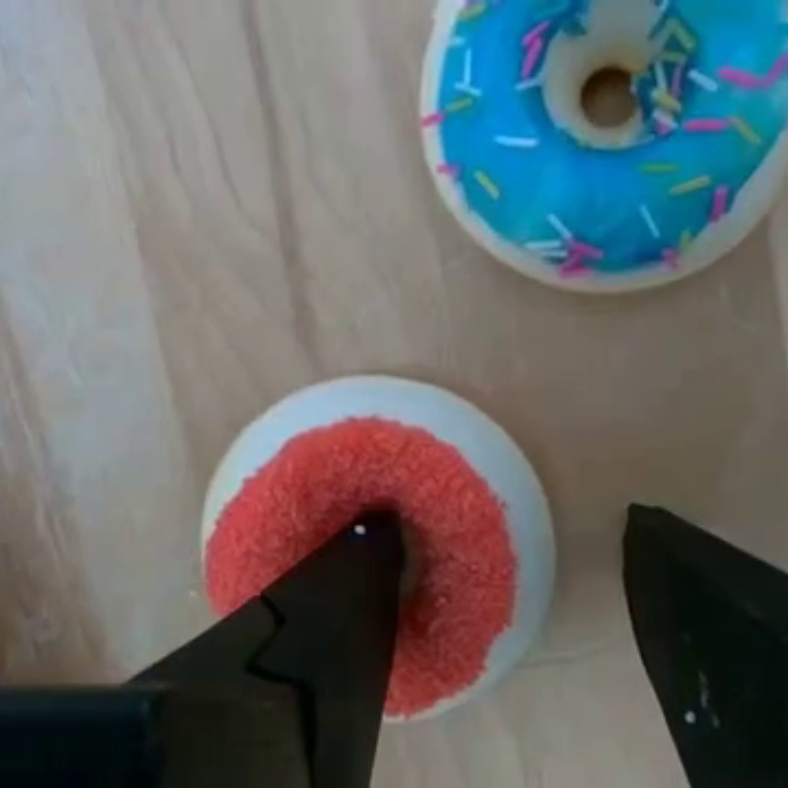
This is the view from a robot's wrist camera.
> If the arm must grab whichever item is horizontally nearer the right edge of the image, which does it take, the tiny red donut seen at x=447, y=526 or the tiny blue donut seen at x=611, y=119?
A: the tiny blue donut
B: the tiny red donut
A
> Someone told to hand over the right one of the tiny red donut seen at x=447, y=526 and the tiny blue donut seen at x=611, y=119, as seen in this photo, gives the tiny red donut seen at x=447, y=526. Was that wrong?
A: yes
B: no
A
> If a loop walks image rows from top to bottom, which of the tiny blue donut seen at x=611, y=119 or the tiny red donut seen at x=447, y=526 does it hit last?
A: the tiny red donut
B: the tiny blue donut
A
